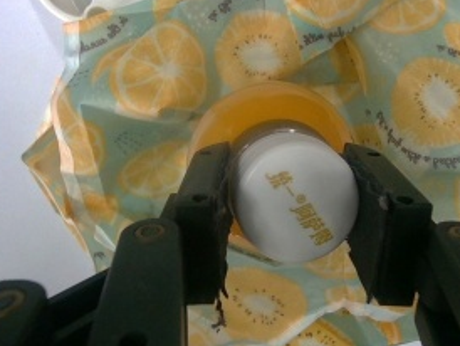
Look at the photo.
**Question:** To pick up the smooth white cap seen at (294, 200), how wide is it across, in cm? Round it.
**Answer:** 3 cm

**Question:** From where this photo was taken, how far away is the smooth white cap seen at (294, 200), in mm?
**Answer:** 88 mm

